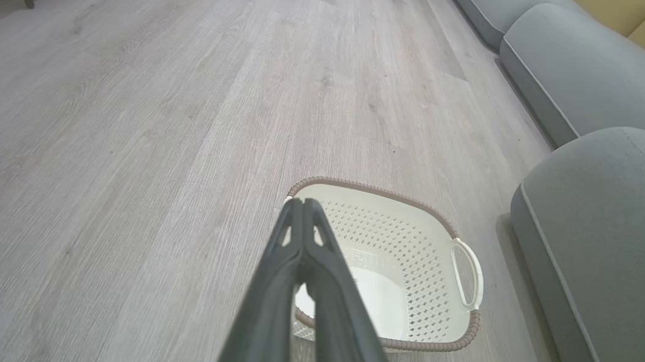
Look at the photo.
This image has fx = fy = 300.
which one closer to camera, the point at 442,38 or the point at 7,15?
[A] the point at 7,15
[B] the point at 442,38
[A] the point at 7,15
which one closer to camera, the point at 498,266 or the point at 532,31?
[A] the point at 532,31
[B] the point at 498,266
[B] the point at 498,266
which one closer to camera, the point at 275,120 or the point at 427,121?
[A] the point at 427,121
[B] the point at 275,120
[B] the point at 275,120
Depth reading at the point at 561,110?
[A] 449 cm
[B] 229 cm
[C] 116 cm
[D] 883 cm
[C] 116 cm
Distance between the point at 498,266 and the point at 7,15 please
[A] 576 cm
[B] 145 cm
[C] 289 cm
[B] 145 cm
